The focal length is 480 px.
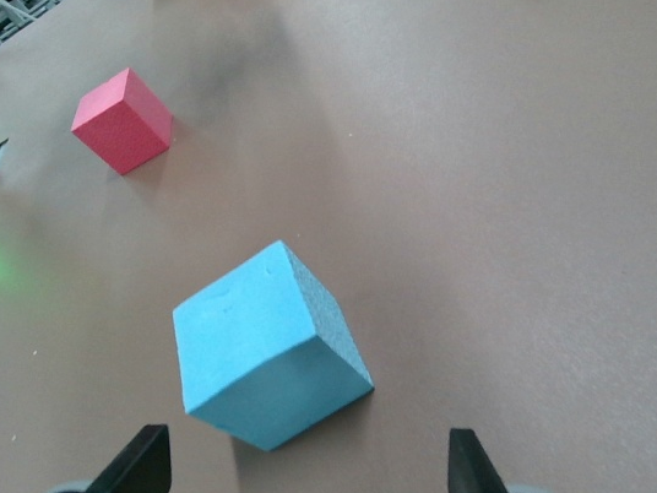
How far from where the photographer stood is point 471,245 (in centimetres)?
24.3

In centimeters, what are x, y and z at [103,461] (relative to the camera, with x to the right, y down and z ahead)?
(-12.9, 12.4, 27.1)

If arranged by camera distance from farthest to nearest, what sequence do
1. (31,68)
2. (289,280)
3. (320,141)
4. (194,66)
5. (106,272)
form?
(31,68), (194,66), (106,272), (320,141), (289,280)

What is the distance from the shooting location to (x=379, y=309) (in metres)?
0.246

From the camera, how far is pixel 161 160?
0.453 m

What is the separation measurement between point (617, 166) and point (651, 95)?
51 mm

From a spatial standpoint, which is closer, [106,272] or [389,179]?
[389,179]

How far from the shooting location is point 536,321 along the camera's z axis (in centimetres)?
20.5

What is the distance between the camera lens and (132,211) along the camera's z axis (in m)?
0.421

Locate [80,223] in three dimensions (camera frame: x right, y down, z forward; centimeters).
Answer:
(-23.3, -2.1, 45.2)

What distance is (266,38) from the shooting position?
504mm

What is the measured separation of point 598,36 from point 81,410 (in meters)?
0.401

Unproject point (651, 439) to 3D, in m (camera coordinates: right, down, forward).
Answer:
(0.115, 0.069, 0.160)

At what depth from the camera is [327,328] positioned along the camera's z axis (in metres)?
0.205

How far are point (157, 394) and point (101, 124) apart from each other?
265 millimetres

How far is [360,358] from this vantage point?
232 mm

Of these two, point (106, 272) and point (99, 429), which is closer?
point (99, 429)

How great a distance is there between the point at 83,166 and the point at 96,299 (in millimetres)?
221

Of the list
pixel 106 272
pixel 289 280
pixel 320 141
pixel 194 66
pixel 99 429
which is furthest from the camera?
pixel 194 66

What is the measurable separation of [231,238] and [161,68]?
358 millimetres

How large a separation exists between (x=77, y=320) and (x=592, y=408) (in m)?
0.348

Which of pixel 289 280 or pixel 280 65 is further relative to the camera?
pixel 280 65

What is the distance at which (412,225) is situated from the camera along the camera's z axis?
0.882ft
